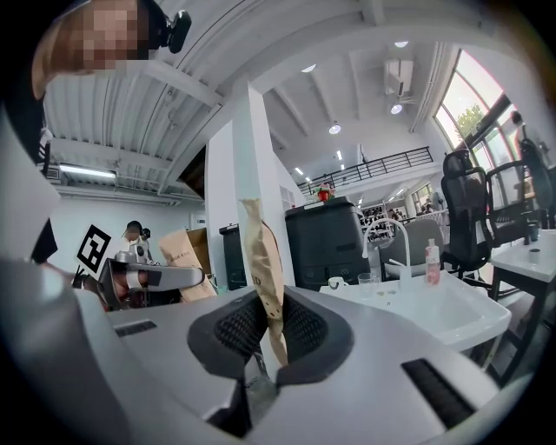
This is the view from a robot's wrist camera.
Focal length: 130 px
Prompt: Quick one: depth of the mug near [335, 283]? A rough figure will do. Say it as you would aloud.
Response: Fifty-eight centimetres

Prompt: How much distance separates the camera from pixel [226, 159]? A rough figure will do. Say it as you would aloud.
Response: One hundred eighty-six centimetres

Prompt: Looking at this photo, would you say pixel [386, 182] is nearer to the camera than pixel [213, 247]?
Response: Nope

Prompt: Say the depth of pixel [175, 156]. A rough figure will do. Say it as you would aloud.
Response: One hundred eighty-two centimetres

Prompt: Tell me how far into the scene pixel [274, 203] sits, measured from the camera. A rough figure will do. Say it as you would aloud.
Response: Eighty-four centimetres

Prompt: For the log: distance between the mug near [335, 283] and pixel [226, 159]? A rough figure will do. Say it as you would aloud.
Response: Two hundred nine centimetres

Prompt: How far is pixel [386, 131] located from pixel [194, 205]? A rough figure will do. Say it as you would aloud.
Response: Eight hundred eleven centimetres

